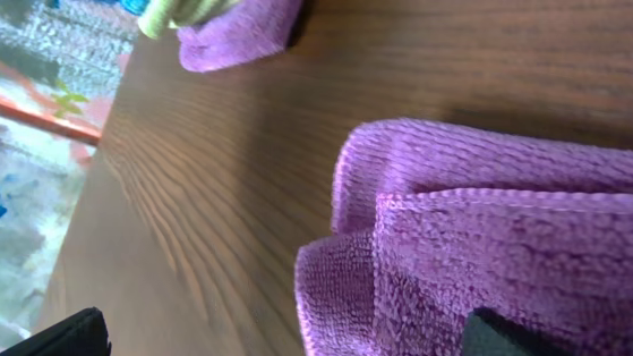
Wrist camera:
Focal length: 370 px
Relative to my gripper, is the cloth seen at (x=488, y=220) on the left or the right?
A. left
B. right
B. right
